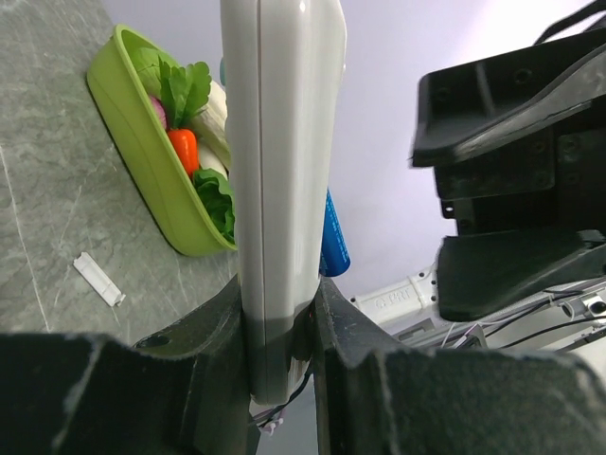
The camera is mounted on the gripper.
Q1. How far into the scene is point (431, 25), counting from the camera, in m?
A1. 0.691 metres

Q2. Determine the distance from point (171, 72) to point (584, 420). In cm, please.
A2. 55.1 centimetres

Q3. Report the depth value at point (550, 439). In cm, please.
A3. 2.9 centimetres

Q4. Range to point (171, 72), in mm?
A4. 493 millimetres

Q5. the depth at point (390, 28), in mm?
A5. 698 millimetres

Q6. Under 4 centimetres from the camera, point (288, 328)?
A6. No

